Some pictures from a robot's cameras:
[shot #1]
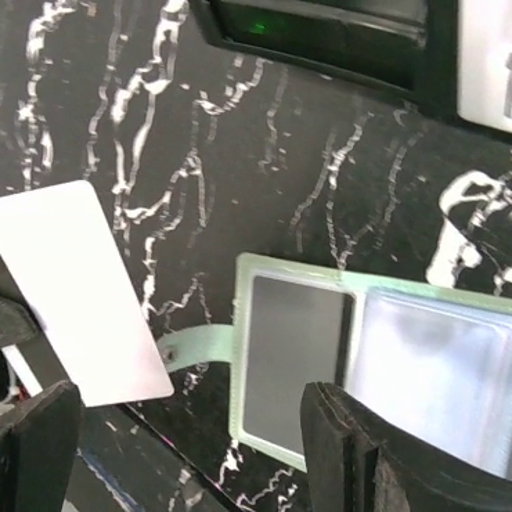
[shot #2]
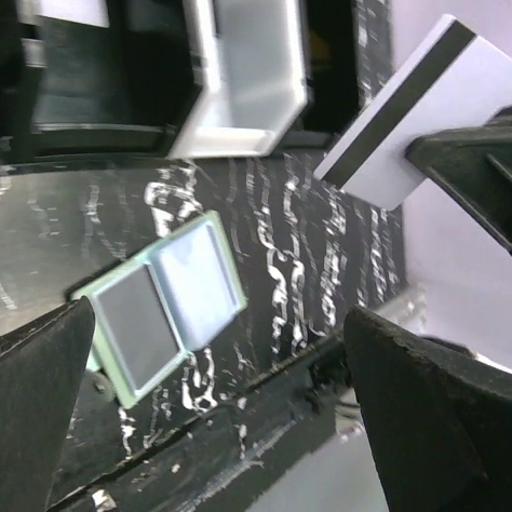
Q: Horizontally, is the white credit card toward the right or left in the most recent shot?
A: right
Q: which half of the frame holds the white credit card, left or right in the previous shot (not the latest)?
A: left
